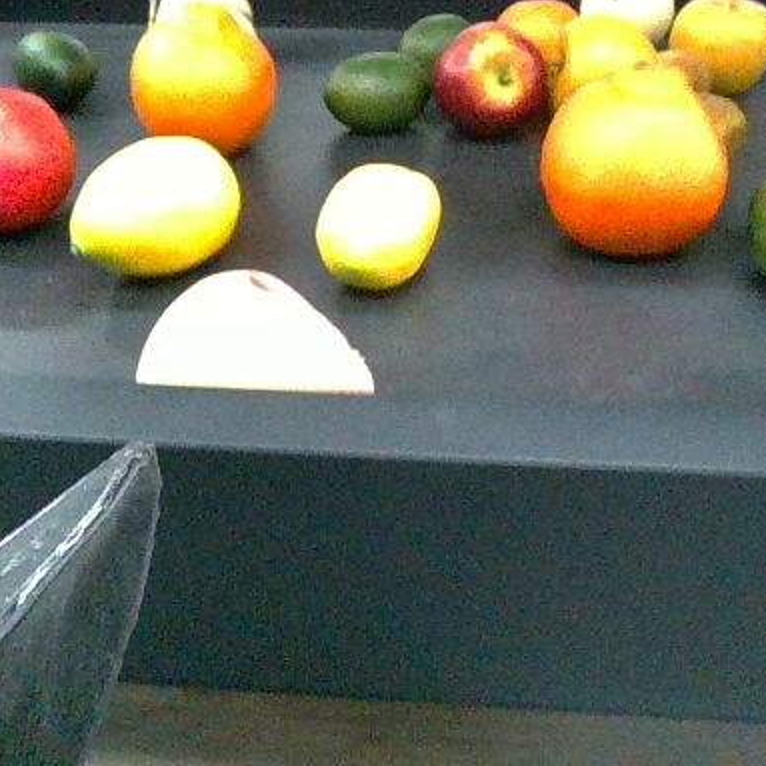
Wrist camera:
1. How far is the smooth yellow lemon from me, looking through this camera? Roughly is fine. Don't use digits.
Fifteen inches.
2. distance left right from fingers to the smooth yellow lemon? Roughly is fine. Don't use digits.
Left by one inch.
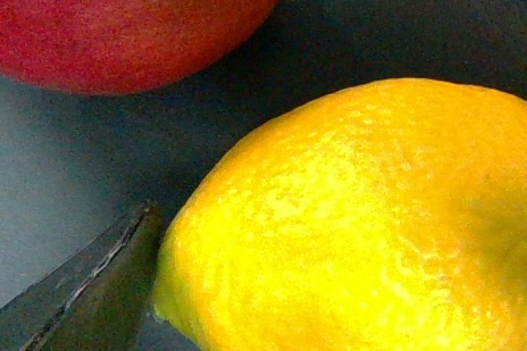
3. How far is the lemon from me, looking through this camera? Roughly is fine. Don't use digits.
Three inches.
